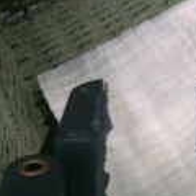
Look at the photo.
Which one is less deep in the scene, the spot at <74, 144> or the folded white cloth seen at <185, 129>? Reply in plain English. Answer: Weighing the spot at <74, 144> against the folded white cloth seen at <185, 129> for camera distance, the nearer is the spot at <74, 144>.
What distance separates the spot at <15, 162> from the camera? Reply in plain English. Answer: Looking through the camera, the spot at <15, 162> is about 7.4cm away.
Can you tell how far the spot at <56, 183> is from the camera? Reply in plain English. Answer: The estimated depth of the spot at <56, 183> from the camera is 6.7cm.
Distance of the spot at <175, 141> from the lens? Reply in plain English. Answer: From the lens, the spot at <175, 141> is about 20.2cm away.
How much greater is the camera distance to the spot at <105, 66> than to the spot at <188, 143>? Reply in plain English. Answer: The depth of the spot at <105, 66> exceeds that of the spot at <188, 143> by 3.7cm.
